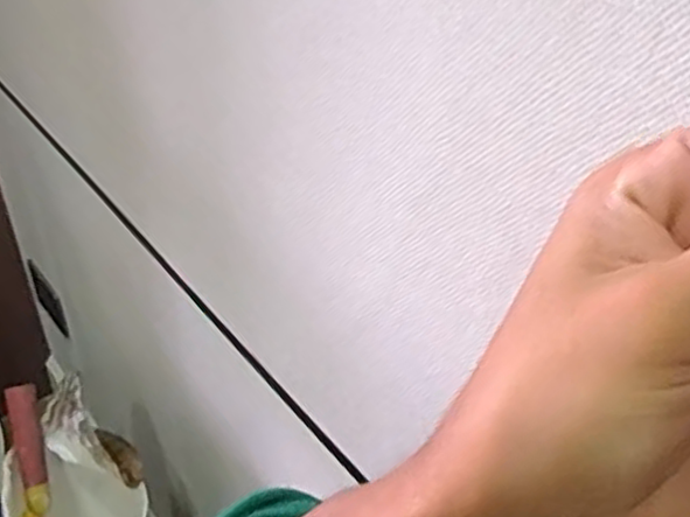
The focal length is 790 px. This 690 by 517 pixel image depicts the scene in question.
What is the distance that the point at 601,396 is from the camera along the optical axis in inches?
6.44

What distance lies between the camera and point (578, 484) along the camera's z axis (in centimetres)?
16.7

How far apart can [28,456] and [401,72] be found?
1.886 feet

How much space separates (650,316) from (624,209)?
0.110 feet

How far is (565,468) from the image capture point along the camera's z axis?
0.167 meters

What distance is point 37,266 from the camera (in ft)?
3.530

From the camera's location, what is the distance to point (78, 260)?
105.2 cm

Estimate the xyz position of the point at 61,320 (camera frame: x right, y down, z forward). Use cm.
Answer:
(-39.0, 8.5, 107.3)

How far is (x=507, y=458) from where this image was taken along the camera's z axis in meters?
0.175

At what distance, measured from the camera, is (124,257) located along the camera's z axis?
3.494 feet

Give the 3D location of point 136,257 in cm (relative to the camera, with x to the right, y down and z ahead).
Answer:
(-28.6, -0.2, 107.0)

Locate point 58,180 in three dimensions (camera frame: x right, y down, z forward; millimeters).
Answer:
(-385, -105, 1055)

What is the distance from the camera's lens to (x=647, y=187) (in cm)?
18.5

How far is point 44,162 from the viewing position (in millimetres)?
1045
